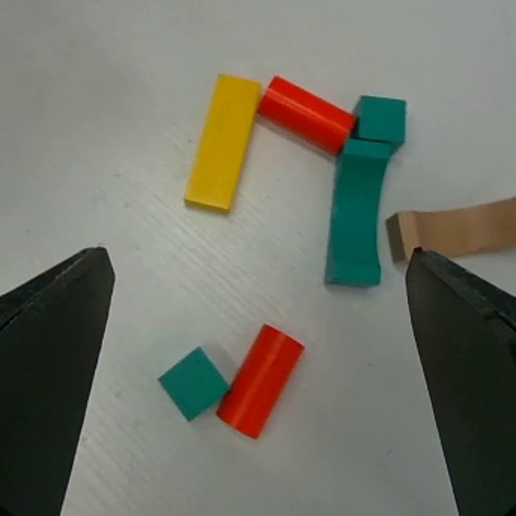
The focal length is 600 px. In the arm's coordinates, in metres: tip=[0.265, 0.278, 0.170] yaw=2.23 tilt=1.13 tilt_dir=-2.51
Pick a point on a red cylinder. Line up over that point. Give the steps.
Red cylinder: pixel (248, 403)
Where the gripper would land: (236, 307)
Gap right in the image ≈ 0.006 m
Gap up in the image ≈ -0.046 m
Image right, in the arm's axes = (cos(yaw), sin(yaw)) = (cos(2.23), sin(2.23)) = (-0.612, 0.790)
Image up, in the arm's axes = (-sin(yaw), cos(yaw)) = (-0.790, -0.612)
Move = gap right * image right + gap up * image up = 0.006 * (-0.612, 0.790) + (-0.046) * (-0.790, -0.612) = (0.033, 0.033) m
Target = tip + move = (0.265, 0.278) + (0.033, 0.033) = (0.298, 0.311) m
Distance to move = sqrt(0.033^2 + 0.033^2) = 0.047 m
Lined up already (within 0.02 m)? 0.047 >= 0.02, so no
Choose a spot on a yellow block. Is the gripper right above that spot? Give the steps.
Yellow block: pixel (211, 188)
Where the gripper would land: (236, 307)
Gap right in the image ≈ -0.014 m
Gap up in the image ≈ 0.060 m
Image right, in the arm's axes = (cos(yaw), sin(yaw)) = (cos(2.23), sin(2.23)) = (-0.612, 0.790)
Image up, in the arm's axes = (-sin(yaw), cos(yaw)) = (-0.790, -0.612)
Move = gap right * image right + gap up * image up = -0.014 * (-0.612, 0.790) + 0.060 * (-0.790, -0.612) = (-0.039, -0.048) m
Target = tip + move = (0.265, 0.278) + (-0.039, -0.048) = (0.226, 0.230) m
Distance to move = sqrt((-0.039)^2 + (-0.048)^2) = 0.062 m
Lined up (within 0.02 m)? 0.062 >= 0.02, so no
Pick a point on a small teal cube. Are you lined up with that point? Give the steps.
Small teal cube: pixel (194, 384)
Where the gripper would land: (236, 307)
Gap right in the image ≈ -0.020 m
Gap up in the image ≈ -0.037 m
Image right, in the arm's axes = (cos(yaw), sin(yaw)) = (cos(2.23), sin(2.23)) = (-0.612, 0.790)
Image up, in the arm's axes = (-sin(yaw), cos(yaw)) = (-0.790, -0.612)
Move = gap right * image right + gap up * image up = -0.020 * (-0.612, 0.790) + (-0.037) * (-0.790, -0.612) = (0.041, 0.007) m
Target = tip + move = (0.265, 0.278) + (0.041, 0.007) = (0.306, 0.285) m
Distance to move = sqrt(0.041^2 + 0.007^2) = 0.042 m
Lined up (within 0.02 m)? 0.042 >= 0.02, so no
